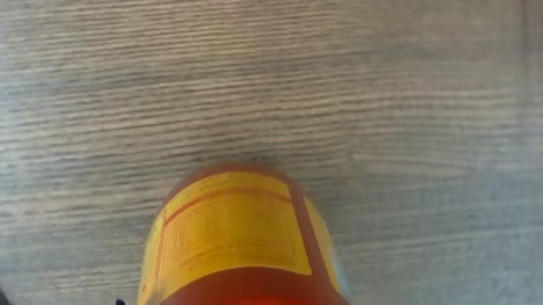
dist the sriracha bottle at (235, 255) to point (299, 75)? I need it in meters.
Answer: Approximately 0.125 meters.
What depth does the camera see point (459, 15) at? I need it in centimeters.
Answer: Approximately 21.6 centimeters.
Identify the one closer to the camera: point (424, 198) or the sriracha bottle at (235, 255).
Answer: The sriracha bottle at (235, 255).
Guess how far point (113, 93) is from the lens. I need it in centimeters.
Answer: Approximately 20.7 centimeters.
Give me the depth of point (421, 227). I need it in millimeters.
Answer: Approximately 223 millimeters.
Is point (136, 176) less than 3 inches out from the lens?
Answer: No.
